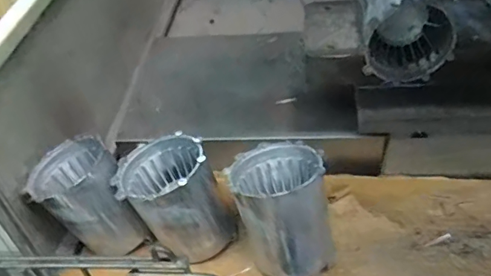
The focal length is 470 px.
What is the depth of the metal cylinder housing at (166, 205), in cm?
50.8
